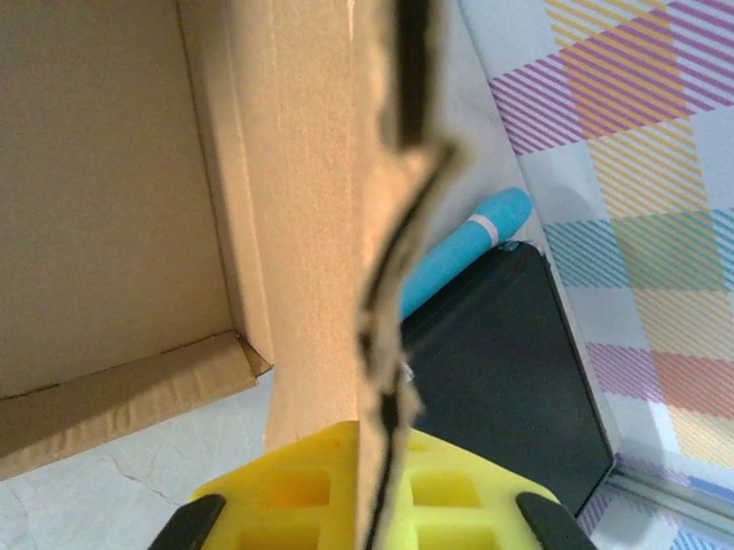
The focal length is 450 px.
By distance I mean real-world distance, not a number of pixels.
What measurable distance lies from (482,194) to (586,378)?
22.3 centimetres

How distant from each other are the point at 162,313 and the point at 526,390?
1.050ft

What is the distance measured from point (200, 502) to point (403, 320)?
12.92 inches

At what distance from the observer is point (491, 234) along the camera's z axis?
42.5cm

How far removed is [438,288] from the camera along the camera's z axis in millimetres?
401

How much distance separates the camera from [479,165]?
0.467 metres

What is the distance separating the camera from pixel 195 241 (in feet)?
0.915

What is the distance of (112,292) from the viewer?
0.265 metres

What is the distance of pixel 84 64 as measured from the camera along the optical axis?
0.232 meters

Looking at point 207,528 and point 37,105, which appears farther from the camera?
point 37,105

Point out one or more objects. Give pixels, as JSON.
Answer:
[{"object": "upright cardboard panel", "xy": [311, 172]}]

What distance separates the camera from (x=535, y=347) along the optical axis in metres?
0.421

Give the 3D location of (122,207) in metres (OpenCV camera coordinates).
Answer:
(-0.137, -0.039, 0.256)

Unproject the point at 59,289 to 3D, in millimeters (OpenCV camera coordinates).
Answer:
(-170, 7, 251)

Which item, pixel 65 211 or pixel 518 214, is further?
pixel 518 214

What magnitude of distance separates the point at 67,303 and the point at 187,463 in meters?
0.140

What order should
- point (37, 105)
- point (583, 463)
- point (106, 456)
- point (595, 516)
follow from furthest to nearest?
point (595, 516) → point (583, 463) → point (106, 456) → point (37, 105)

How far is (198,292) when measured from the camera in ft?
0.950
